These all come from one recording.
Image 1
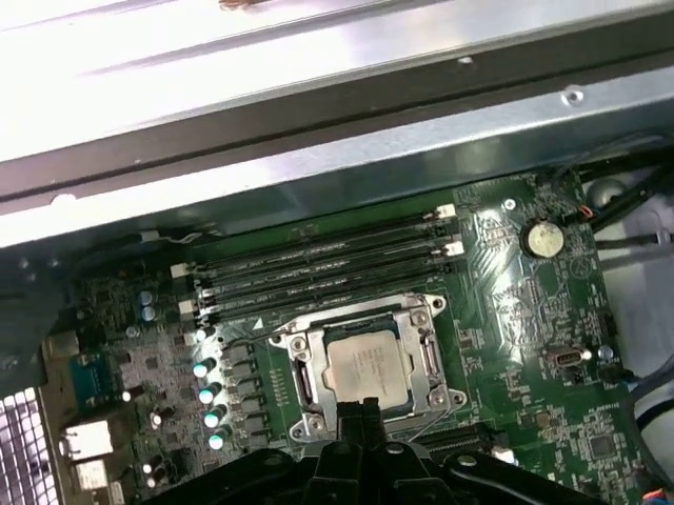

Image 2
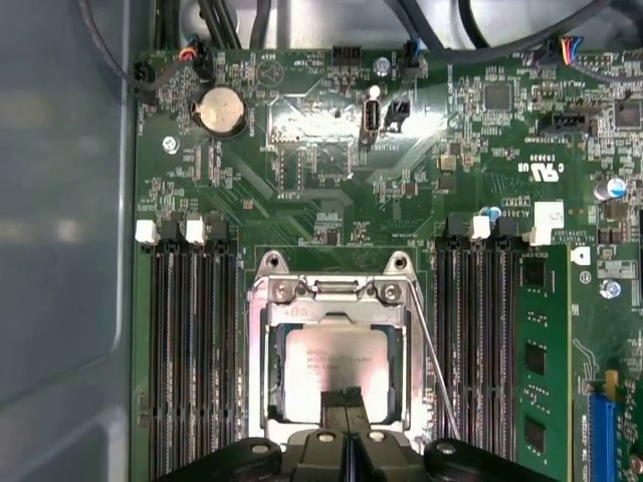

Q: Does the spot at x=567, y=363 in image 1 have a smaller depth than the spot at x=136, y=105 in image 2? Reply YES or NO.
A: NO.
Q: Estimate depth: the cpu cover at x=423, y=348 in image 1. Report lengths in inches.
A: 9.1 inches.
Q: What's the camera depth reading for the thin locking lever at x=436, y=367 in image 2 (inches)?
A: 6.7 inches.
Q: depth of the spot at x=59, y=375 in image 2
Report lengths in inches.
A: 5.2 inches.
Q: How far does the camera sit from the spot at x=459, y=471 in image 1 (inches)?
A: 4.1 inches.
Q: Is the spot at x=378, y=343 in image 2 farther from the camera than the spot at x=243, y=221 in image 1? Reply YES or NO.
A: NO.
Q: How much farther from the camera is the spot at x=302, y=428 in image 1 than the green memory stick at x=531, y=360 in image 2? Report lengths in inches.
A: 3.1 inches.
